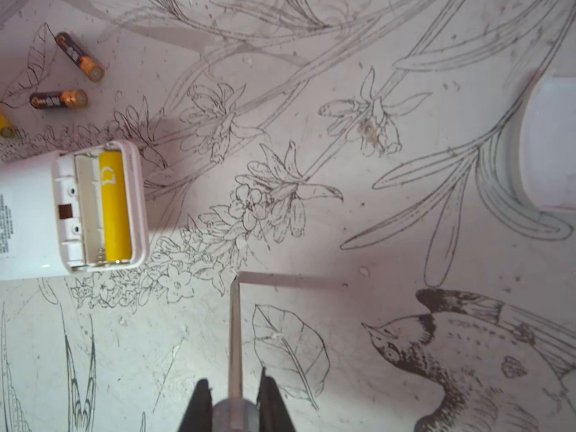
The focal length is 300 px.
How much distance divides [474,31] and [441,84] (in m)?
0.024

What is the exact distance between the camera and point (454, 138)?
0.479 ft

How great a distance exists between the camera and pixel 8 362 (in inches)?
6.95

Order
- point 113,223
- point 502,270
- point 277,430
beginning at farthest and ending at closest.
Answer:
point 502,270 > point 113,223 > point 277,430

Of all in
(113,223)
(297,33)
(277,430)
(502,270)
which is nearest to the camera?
(277,430)

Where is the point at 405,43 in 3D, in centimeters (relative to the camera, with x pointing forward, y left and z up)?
(15.3, -5.1, 7.4)

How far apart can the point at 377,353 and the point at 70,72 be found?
0.803 feet

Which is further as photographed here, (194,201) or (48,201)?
(194,201)

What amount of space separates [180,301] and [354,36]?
0.504 ft

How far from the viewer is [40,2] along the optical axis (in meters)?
0.201

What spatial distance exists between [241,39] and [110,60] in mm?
90

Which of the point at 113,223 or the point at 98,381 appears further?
the point at 98,381

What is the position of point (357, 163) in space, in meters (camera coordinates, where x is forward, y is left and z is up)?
(0.152, -0.030, 0.023)

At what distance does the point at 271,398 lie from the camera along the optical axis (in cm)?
7.7

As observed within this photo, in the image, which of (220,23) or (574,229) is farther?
(220,23)

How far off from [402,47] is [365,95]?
2.5cm

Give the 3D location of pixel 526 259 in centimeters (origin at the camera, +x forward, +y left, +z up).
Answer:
(13.8, -9.0, -1.6)

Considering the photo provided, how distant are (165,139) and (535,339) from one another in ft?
0.621

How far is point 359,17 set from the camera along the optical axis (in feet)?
0.519

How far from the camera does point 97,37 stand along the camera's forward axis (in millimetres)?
188

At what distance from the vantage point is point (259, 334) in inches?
5.94

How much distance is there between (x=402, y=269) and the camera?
0.144m

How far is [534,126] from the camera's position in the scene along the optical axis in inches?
5.55
